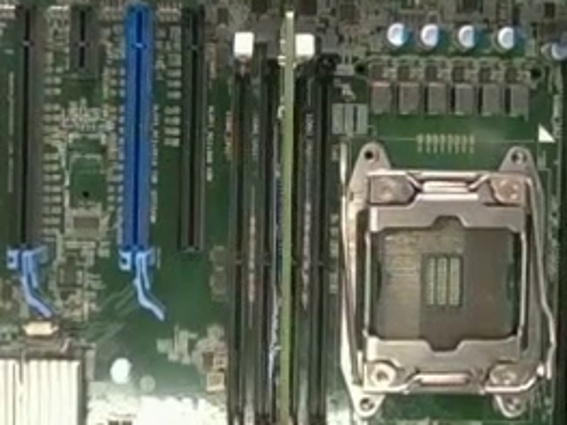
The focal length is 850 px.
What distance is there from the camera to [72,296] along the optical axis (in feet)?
1.05

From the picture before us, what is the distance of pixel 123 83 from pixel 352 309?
0.397ft

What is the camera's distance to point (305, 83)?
0.32 metres

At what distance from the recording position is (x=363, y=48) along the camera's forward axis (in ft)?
1.05

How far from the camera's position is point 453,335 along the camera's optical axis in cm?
32.9

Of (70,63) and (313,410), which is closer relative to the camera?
(70,63)

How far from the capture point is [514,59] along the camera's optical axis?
1.061 ft

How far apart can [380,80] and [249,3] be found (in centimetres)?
5.7

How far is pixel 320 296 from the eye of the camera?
0.32 metres

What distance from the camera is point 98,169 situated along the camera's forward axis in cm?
31.7

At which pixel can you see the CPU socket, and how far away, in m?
(443,272), 0.326 m

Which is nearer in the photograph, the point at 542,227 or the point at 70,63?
the point at 70,63

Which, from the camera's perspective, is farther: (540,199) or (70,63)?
(540,199)

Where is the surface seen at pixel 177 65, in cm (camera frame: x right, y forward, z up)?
(-4.0, 31.5, 5.5)

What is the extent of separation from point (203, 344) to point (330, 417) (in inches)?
2.20

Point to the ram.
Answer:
(289,249)

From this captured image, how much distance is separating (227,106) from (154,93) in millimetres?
28

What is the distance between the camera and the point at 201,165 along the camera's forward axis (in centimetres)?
31.8

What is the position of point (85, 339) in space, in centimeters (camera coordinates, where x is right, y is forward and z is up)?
(-7.5, 32.2, -4.8)
